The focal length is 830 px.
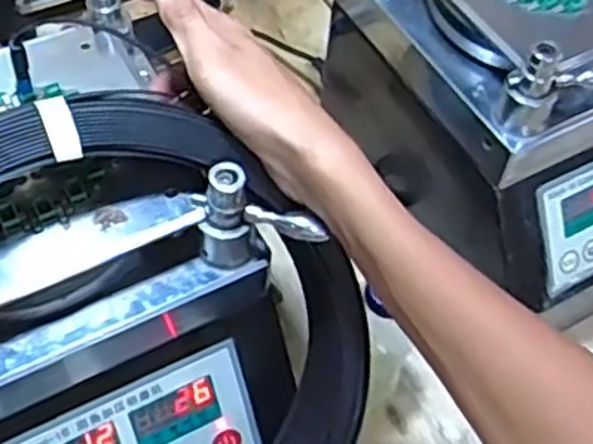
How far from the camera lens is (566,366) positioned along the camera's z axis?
1.284 ft

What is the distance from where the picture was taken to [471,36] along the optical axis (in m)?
0.567

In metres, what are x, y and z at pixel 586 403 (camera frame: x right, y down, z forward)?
(0.129, 0.079, 0.384)

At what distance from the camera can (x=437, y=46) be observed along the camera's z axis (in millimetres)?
595

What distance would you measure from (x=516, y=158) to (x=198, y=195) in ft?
0.768

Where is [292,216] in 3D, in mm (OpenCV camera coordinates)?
(-2, -5, 452)

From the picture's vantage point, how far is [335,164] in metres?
0.414

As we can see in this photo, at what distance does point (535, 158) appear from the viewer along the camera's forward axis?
58.0cm

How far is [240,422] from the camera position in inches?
21.07

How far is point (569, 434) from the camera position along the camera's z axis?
0.385 meters

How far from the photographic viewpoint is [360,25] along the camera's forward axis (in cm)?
64.8

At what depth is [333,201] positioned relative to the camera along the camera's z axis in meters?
0.417

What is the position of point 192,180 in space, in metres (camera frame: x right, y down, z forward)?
(-0.058, -0.024, 0.463)
